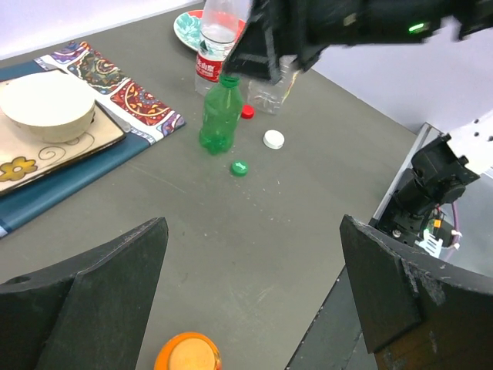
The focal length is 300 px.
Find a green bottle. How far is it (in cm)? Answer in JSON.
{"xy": [223, 103], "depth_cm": 45.2}
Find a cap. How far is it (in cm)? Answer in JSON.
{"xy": [273, 138], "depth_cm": 58.7}
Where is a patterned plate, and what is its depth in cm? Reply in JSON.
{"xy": [187, 23], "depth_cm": 74.5}
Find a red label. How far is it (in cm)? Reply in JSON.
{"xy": [208, 68], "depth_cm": 56.5}
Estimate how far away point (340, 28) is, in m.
0.27
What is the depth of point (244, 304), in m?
0.40
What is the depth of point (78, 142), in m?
0.47
